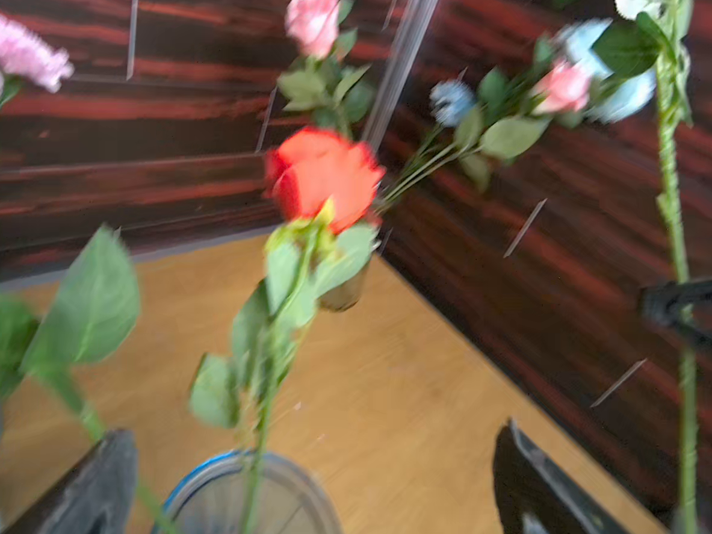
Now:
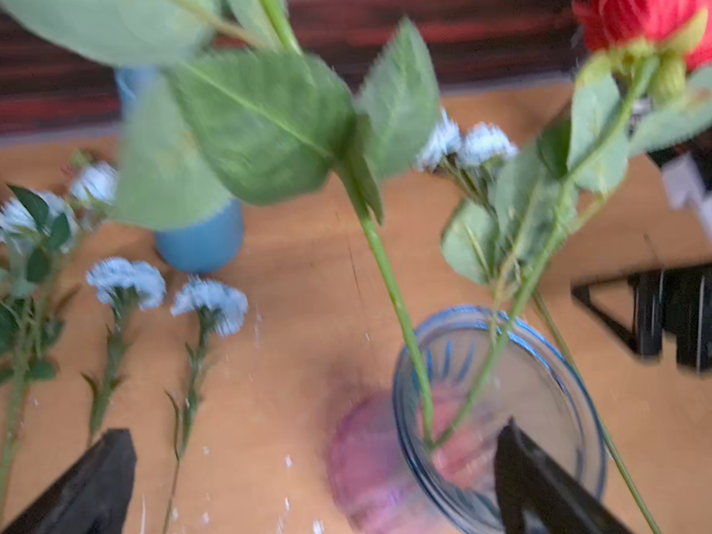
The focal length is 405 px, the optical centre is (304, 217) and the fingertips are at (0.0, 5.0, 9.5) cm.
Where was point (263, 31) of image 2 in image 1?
out of view
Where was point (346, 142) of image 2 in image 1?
[27, 345]
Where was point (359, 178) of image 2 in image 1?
[54, 372]
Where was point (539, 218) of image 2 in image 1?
[265, 357]
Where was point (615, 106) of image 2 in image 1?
[298, 261]
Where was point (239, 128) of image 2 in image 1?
out of view
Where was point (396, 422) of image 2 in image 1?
out of view
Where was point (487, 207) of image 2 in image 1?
[226, 355]
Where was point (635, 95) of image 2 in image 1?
[308, 253]
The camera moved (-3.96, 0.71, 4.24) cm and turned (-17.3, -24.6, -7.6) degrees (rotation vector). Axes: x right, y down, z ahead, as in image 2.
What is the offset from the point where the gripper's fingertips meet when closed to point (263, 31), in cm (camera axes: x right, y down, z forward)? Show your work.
In image 1: out of view, so can't triangulate
Depth ≈ 10.6 cm
Right of the camera ≈ -1.1 cm
Down from the camera ≈ -4.6 cm
Offset = (right, down, depth) - fingertips = (-1.1, -4.6, 10.6) - (0.0, 5.0, 9.5) = (-1.1, -9.6, 1.1) cm
Is that point where the fingertips would close? no
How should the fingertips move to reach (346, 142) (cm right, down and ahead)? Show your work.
In image 1: (27, 345)
Lens distortion: small
Corrected for the turn = (27, 345) rotated by (17.3, 24.6, 7.6) degrees = (236, 187)
Disparity in x = 236 - 346 = -110 px
Pixels from centre = 236 - 304 = -68 px
Depth = (focal length · move right - pixels from centre · move ahead) / disparity = (405 · (-3.96) - (-68) · 4.24) / (-110) = (-1603.8 - (-288.32)) / (-110) = -1315.48 / (-110) = 12.0 cm
Right of the camera = (x - centre x) · depth / focal length = (346 - 304) · 12.0 / 405 = 1.2 cm
Down from the camera = (y - centre y) · depth / focal length = (142 - 217) · 12.0 / 405 = -2.2 cm
Offset = (right, down, depth) - fingertips = (1.2, -2.2, 12.0) - (0.0, 5.0, 9.5) = (1.2, -7.2, 2.5) cm
Is that point where the fingertips would close? no
